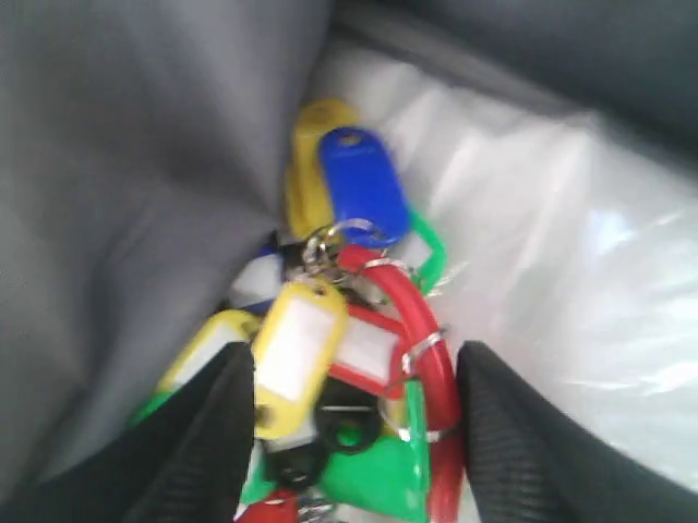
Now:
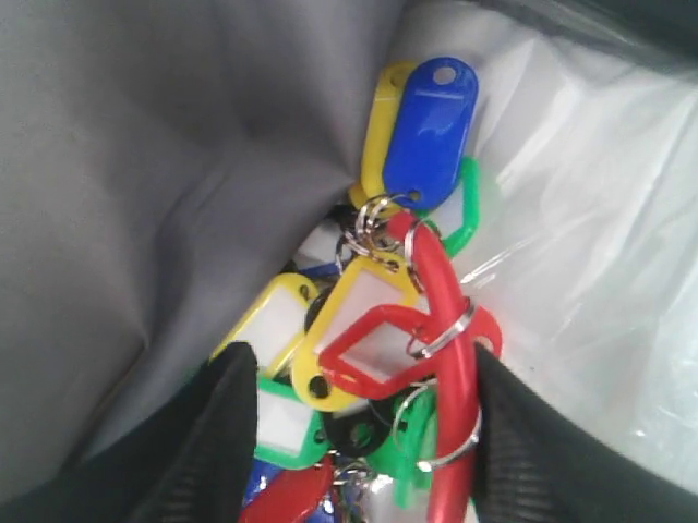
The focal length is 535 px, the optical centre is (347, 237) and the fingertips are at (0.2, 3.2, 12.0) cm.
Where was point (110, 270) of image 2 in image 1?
[45, 317]
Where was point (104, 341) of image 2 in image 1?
[44, 386]
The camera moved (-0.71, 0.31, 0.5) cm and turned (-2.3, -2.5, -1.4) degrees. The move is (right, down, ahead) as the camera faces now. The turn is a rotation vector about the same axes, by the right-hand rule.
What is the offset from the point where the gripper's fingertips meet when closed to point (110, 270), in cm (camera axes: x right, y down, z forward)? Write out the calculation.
Same point in image 1: (45, 317)
Lens distortion: too large to triangulate
Depth by eye: about 18.4 cm
Right of the camera: about -8.0 cm
Down from the camera: about 1.1 cm
From the fingertips = (right, down, depth) - fingertips = (-8.0, 1.1, 18.4) - (0.2, 3.2, 12.0) = (-8.2, -2.1, 6.4) cm
Would closing now pinch that exact spot? no
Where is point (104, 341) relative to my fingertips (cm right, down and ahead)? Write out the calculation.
Same point in image 1: (44, 386)
Lens distortion: too large to triangulate
Depth by eye: about 18.6 cm
Right of the camera = (x - centre x) * depth / focal length = (104 - 347) * 18.6 / 535 = -8.4 cm
Down from the camera = (y - centre y) * depth / focal length = (341 - 237) * 18.6 / 535 = 3.6 cm
From the fingertips = (right, down, depth) - fingertips = (-8.4, 3.6, 18.6) - (0.2, 3.2, 12.0) = (-8.6, 0.4, 6.6) cm
Would closing now pinch that exact spot? no
